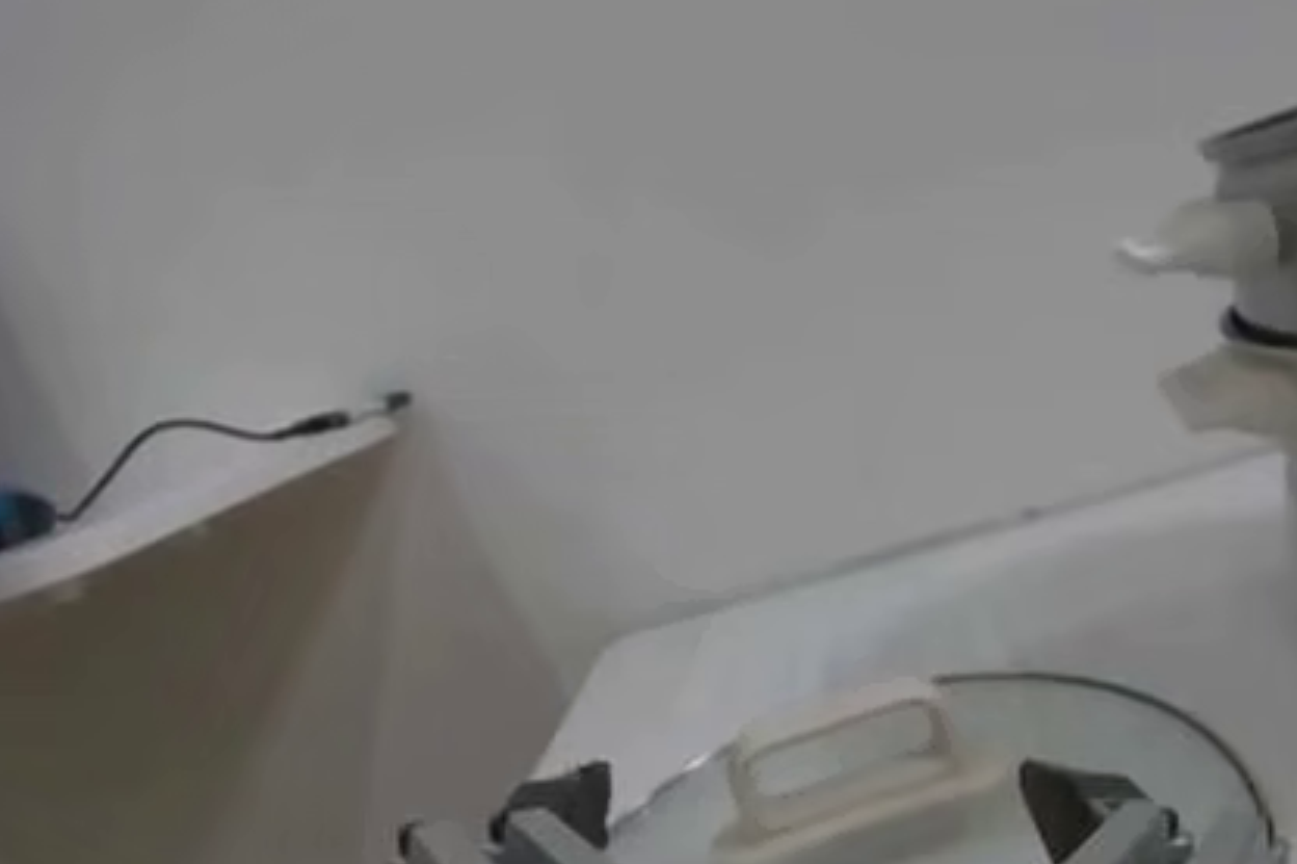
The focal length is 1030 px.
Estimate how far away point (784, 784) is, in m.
0.432
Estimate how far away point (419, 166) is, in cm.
69.1
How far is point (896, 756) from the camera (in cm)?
40.9
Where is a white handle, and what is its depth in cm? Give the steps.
Location: (1214, 238)
Edge pixels: (1133, 238), (1279, 238)
Apparent size = 1279 - 1133 = 146 px
Real size ≈ 5.0 cm
Distance from the camera = focal length × real size / apparent size = 1030 × 5.0 / 146 = 35.3 cm
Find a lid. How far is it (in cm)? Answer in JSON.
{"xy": [883, 784], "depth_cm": 39.3}
